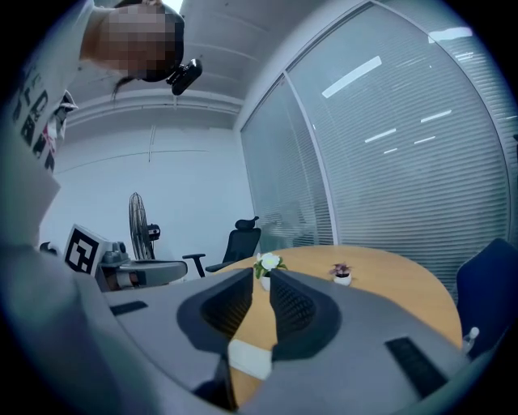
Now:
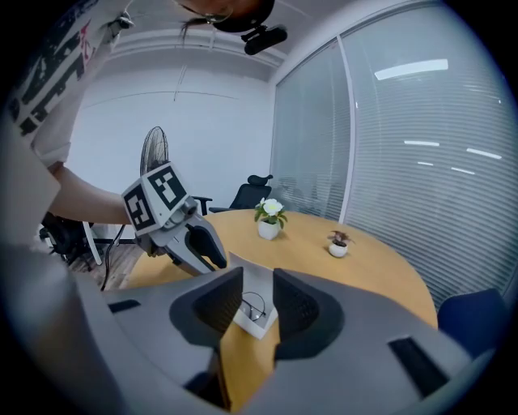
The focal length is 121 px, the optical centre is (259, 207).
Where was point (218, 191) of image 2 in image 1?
[208, 245]
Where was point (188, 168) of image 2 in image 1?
[174, 228]
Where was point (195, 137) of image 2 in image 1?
[175, 195]
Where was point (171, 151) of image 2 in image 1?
[154, 213]
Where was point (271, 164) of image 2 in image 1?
[254, 206]
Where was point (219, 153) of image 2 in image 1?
[201, 206]
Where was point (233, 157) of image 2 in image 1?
[216, 207]
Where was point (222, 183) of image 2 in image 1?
[210, 235]
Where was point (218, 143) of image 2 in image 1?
[198, 197]
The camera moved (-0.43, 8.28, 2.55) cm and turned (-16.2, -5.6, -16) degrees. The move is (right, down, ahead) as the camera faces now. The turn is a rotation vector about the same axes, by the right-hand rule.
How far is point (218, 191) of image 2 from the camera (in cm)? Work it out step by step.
Match in image 1: (208, 245)
Lens distortion: small
Without the rotation = (208, 245) rotated by (16.2, 5.6, 16) degrees = (219, 197)
Parallax in y = 197 - 191 = 6 px, too small to triangulate
Estimated depth ≈ 163.2 cm
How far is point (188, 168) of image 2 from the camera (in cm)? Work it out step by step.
Match in image 1: (174, 228)
Lens distortion: too large to triangulate
Estimated depth ≈ 144.0 cm
